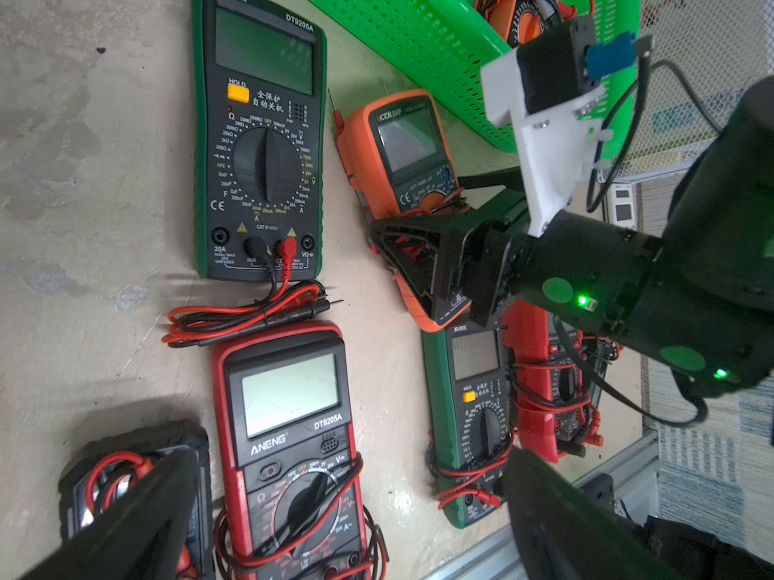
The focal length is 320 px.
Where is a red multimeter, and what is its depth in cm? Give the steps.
Location: (289, 460)
Endpoints: (221, 460), (354, 446)
Size in the image = √((354 − 221)² + (460 − 446)²) = 134 px
Real size ≈ 8.4 cm
Depth = focal length × real size ÷ size in the image = 320 × 8.4 ÷ 134 = 20.1 cm
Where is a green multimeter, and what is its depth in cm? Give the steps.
Location: (260, 49)
Endpoints: (198, 141), (322, 141)
Size in the image = 322 − 198 = 124 px
Real size ≈ 7.6 cm
Depth = focal length × real size ÷ size in the image = 320 × 7.6 ÷ 124 = 19.6 cm
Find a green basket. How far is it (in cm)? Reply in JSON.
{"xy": [451, 43], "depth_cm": 23.1}
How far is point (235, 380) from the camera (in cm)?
18.1
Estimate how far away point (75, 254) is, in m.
0.172
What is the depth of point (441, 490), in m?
0.287
